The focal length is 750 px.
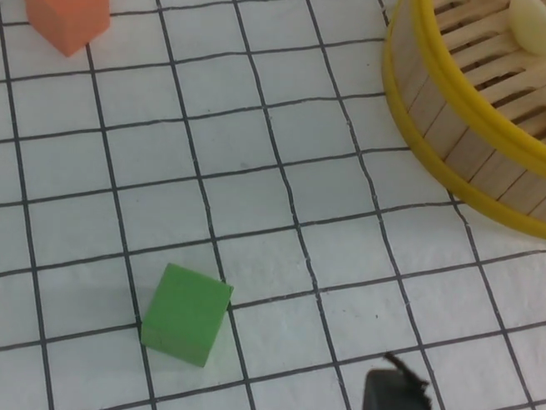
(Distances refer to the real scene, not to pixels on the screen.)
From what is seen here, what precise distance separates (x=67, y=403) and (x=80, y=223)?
0.320 ft

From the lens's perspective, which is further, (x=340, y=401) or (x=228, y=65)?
(x=228, y=65)

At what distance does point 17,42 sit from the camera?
1.467ft

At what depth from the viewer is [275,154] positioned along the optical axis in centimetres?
44.6

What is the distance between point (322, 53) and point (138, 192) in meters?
0.154

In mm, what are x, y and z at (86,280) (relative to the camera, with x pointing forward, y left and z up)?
(389, 98, -40)

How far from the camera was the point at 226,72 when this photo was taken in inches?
18.37

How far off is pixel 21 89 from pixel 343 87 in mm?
195

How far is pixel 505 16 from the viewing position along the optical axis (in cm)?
47.2

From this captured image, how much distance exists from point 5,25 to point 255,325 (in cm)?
23.7

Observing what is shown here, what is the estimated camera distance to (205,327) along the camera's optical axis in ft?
1.157

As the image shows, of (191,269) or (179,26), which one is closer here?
(191,269)

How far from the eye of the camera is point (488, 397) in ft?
1.325

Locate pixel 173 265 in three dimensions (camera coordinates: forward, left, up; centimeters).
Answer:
(36.3, 4.8, -2.9)

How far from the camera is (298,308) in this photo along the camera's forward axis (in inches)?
15.92

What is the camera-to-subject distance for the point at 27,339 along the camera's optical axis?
369 mm

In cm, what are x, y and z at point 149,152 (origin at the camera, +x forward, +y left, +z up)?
(43.0, 7.1, 3.0)

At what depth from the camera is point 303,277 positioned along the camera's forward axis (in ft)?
1.356

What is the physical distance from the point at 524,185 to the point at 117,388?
23.5 cm

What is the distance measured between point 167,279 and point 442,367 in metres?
0.157
